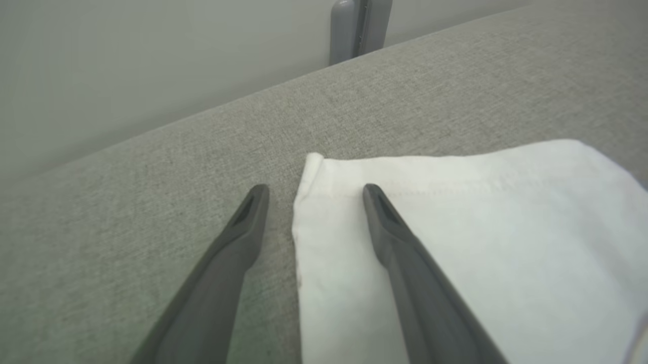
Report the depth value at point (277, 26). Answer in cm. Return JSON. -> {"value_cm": 35.6}
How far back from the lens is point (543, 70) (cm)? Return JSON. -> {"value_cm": 13.1}
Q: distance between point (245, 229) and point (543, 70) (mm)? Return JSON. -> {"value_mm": 172}
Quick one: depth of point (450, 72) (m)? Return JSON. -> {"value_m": 0.136}
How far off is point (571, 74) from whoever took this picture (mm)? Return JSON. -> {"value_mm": 128}
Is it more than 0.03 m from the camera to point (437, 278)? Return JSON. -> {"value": true}
